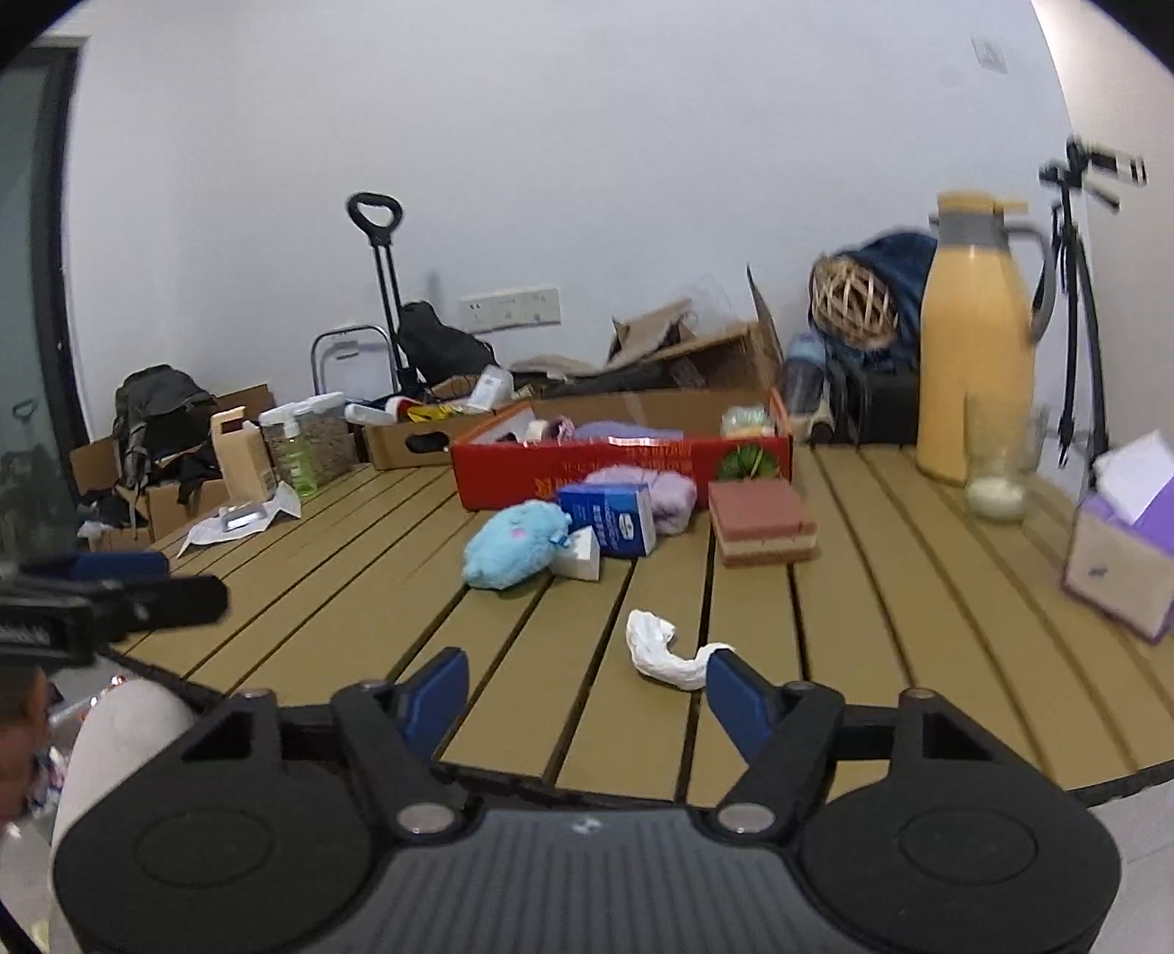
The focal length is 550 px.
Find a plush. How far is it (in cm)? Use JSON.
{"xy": [519, 541], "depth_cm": 37.8}
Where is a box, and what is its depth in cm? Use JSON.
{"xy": [495, 475], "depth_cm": 52.6}
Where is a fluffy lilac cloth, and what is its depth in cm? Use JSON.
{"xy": [674, 494], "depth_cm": 43.9}
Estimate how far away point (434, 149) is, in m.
1.09
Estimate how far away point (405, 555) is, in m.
0.48
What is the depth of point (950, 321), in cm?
42.9
